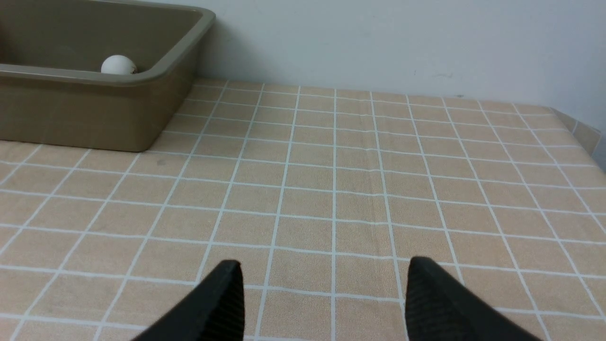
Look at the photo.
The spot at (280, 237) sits 34.4 cm from the camera.
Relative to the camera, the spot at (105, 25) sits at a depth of 52.8 cm.
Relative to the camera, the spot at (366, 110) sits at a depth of 53.6 cm.
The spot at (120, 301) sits 28.4 cm from the camera.
